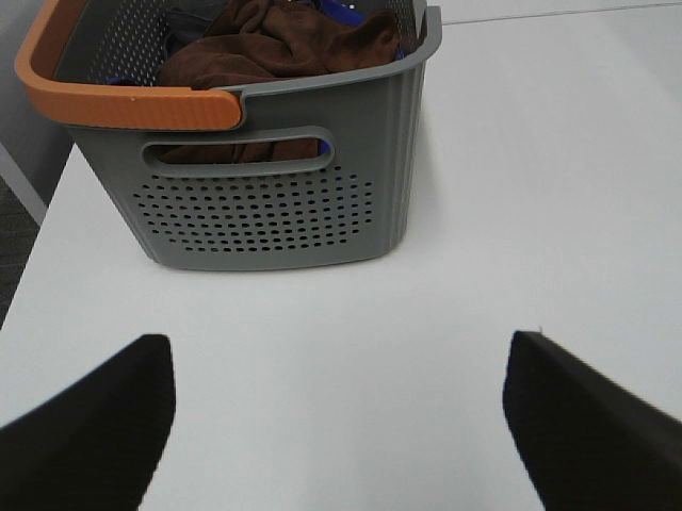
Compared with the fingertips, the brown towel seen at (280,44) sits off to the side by 0.048 m left.
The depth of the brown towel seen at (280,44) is 0.489 m.
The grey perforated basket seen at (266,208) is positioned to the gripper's left.
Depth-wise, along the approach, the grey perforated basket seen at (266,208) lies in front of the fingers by 0.258 m.
